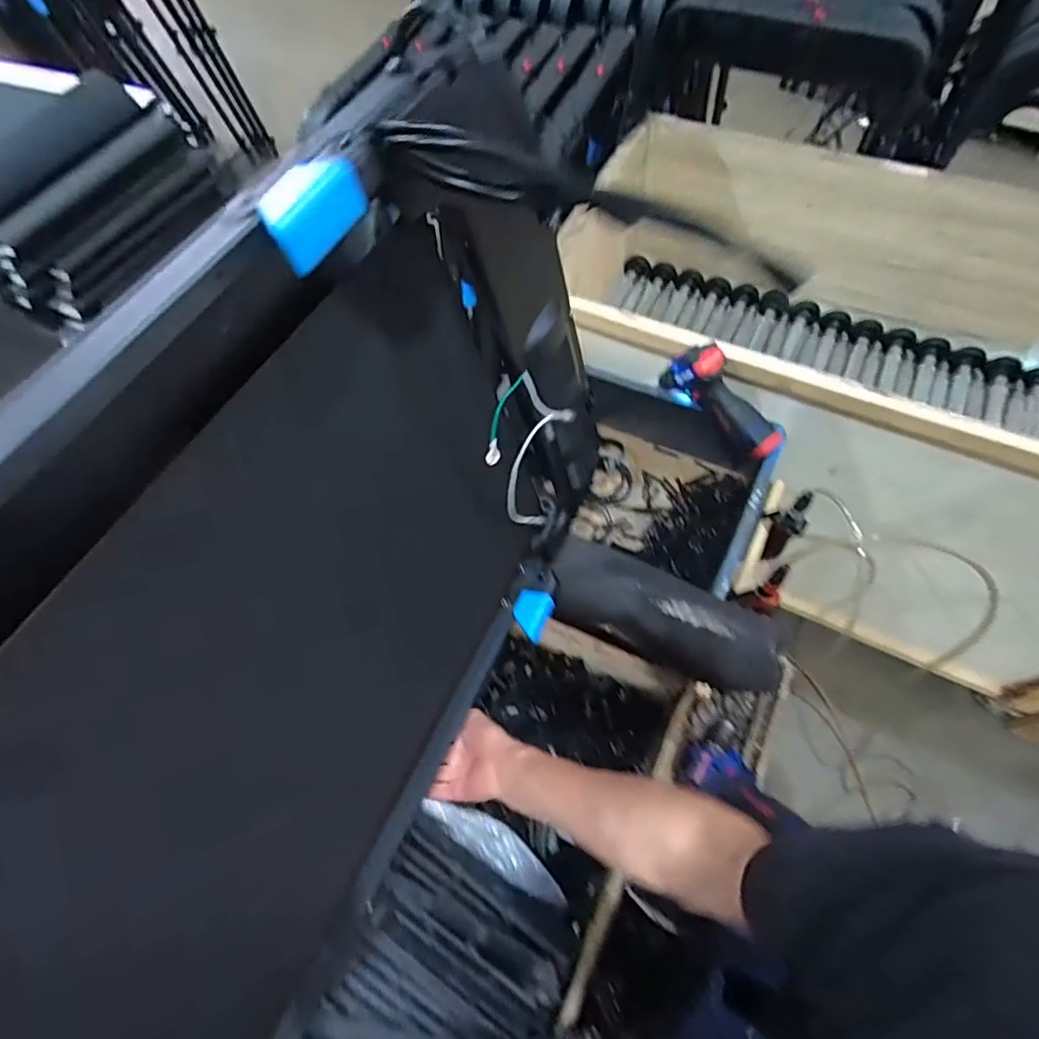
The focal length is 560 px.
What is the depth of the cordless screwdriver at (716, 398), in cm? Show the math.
Edge pixels: (675, 357), (781, 451)
Physical span parallel to the image plane ≈ 23.0 cm
Apparent span = √((781 - 675)² + (451 - 357)²) = 142 px
Distance from the camera = focal length · physical span / apparent span = 560 · 23.0 / 142 = 90.7 cm
